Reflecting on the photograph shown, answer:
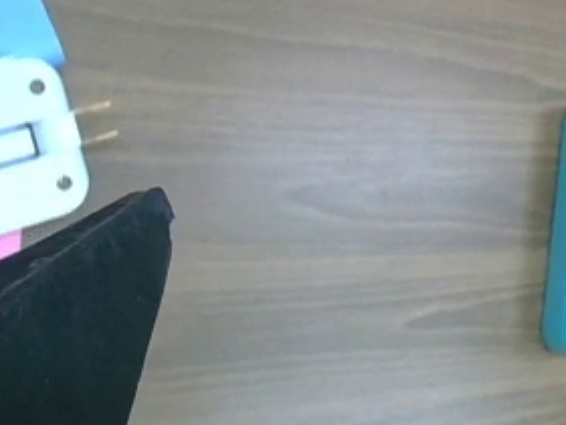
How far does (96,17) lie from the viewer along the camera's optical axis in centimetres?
37.5

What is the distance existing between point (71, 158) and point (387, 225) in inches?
6.58

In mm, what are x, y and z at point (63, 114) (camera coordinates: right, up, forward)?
(-87, 40, 335)

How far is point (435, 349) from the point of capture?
0.432 metres

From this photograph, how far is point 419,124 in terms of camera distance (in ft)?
1.418

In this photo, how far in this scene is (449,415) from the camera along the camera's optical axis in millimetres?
434

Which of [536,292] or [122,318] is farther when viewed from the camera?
[536,292]

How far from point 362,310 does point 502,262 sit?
92mm

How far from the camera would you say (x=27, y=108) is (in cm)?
32.8

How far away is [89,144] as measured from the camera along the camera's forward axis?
373mm

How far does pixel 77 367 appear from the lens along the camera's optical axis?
0.121 m

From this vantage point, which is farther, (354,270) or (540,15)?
(540,15)

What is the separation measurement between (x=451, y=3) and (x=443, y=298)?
6.63 inches

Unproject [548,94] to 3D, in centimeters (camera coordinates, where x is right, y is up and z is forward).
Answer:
(16.3, 7.2, 46.4)

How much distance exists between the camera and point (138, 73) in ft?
1.249

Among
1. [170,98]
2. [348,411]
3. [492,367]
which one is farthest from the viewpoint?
[492,367]

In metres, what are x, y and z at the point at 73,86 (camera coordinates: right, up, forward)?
(-0.093, 0.058, 0.371)

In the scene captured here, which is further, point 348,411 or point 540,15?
point 540,15

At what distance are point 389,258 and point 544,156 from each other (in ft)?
0.400

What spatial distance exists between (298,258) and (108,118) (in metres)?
0.113

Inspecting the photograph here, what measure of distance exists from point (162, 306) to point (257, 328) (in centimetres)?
4.7

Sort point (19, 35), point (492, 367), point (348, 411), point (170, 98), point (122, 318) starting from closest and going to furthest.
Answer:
point (122, 318) → point (19, 35) → point (170, 98) → point (348, 411) → point (492, 367)

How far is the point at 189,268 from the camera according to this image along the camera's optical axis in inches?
15.27
